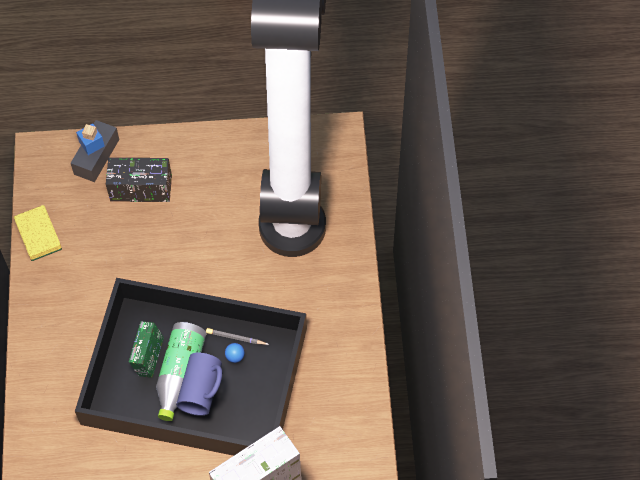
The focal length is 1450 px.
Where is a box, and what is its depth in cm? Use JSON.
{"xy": [146, 349], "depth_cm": 291.6}
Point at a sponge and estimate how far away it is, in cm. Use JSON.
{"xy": [37, 233], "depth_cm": 310.0}
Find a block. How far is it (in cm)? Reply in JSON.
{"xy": [97, 158], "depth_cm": 315.9}
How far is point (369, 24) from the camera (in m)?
4.249
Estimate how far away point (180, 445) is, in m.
2.898
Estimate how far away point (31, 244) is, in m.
3.087
